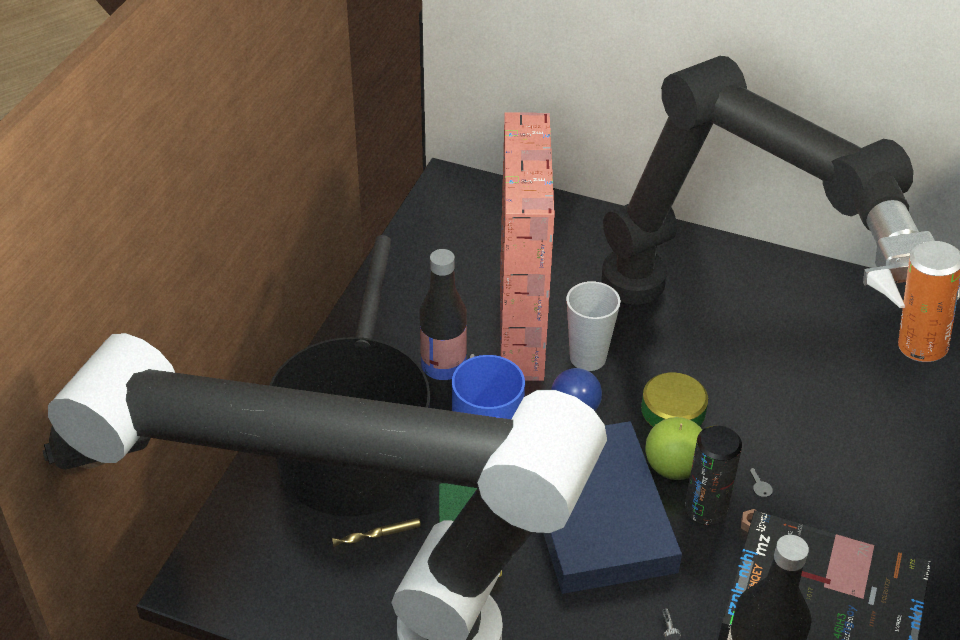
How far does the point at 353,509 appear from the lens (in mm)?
1703

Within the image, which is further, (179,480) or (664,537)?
(179,480)

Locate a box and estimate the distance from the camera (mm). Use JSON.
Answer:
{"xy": [615, 523], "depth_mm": 1660}

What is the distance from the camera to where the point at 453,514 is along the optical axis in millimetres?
1669

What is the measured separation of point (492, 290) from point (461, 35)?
378 mm

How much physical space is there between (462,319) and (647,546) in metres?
0.368

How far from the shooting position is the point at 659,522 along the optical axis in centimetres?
166.1

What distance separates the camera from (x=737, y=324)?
1.956 m

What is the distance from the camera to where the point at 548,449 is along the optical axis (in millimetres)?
1254

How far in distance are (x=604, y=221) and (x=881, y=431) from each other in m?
0.467

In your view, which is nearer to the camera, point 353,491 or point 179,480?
point 353,491

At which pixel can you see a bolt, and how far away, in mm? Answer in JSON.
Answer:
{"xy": [670, 630], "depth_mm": 1581}

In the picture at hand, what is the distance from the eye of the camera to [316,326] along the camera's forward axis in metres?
2.333

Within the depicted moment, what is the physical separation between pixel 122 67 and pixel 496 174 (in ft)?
2.509

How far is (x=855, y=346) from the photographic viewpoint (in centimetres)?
192.7

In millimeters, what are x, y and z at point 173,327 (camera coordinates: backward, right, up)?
(-1839, -406, -10)

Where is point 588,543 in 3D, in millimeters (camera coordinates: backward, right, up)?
(-1639, 128, -264)

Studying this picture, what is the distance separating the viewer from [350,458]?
4.348ft
